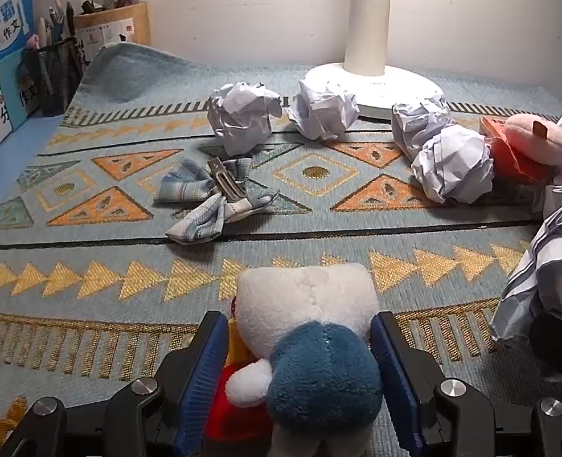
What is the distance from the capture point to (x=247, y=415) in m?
0.101

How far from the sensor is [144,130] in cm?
30.3

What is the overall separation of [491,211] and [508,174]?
29 mm

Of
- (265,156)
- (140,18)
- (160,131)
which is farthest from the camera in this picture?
(140,18)

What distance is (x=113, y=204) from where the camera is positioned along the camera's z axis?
22.0cm

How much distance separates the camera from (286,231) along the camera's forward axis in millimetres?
198

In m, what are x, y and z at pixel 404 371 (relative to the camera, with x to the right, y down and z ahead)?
(0.032, 0.037, 0.081)

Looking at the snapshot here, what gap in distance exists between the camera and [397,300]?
16.0cm

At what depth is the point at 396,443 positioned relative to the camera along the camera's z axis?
4.29 inches

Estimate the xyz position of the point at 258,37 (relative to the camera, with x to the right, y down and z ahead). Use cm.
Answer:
(-3.1, -24.1, 39.5)

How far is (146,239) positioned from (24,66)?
0.377m

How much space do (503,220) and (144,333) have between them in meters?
0.225

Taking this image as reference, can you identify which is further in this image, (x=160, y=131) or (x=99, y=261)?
(x=160, y=131)

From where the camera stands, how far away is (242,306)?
0.387 feet

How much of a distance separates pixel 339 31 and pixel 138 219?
13.72 inches

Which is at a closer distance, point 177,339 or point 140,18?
point 177,339

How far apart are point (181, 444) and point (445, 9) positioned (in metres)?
0.514

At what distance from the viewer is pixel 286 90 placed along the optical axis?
1.197 ft

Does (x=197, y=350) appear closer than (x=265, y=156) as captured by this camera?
Yes

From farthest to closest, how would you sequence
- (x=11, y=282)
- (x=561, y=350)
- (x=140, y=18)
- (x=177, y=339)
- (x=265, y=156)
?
1. (x=140, y=18)
2. (x=265, y=156)
3. (x=11, y=282)
4. (x=177, y=339)
5. (x=561, y=350)

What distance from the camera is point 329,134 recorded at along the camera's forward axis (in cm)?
26.4

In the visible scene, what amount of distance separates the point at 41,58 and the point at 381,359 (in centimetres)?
46.2

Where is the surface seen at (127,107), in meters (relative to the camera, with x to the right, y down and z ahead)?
(-0.172, -0.134, 0.350)
